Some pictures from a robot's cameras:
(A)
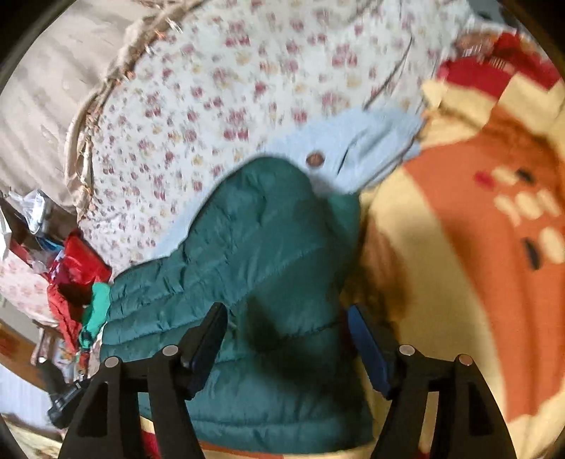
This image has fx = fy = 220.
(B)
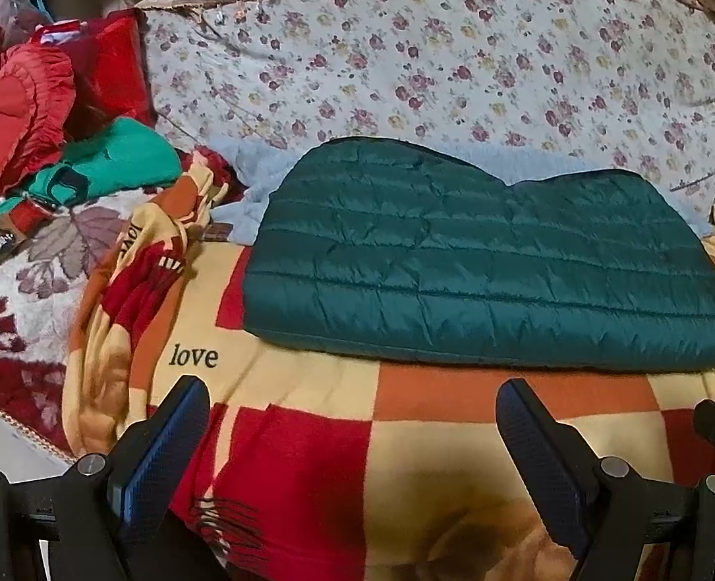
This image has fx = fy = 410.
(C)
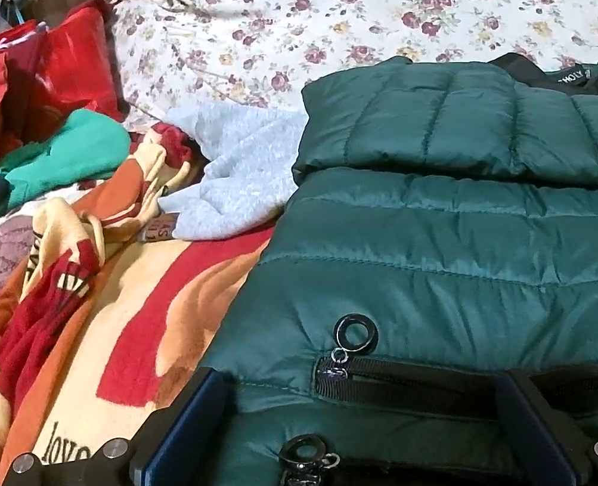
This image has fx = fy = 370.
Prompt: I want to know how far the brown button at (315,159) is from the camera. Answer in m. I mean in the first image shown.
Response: Approx. 0.298 m.

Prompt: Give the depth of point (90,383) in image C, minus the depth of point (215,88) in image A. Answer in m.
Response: -0.159 m.

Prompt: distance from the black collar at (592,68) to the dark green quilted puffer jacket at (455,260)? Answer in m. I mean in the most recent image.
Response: Approx. 0.327 m.

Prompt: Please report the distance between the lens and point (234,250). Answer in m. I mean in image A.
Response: Approx. 0.176 m.

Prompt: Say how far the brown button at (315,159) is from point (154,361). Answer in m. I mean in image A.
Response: Approx. 0.308 m.

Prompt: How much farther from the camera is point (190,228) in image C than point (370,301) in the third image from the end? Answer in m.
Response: 0.131 m.

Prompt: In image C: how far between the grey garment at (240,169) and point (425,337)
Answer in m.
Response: Approx. 0.322 m.

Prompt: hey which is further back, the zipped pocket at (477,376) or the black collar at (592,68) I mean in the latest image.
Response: The black collar.

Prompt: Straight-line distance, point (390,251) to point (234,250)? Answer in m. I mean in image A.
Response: Approx. 0.138 m.

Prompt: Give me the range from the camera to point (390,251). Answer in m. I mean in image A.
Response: Approx. 0.183 m.

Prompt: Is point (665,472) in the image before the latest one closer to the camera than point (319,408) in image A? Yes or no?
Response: No.

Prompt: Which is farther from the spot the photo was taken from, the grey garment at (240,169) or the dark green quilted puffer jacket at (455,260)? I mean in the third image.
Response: The grey garment.

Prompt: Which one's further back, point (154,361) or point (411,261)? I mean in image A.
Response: Point (411,261).

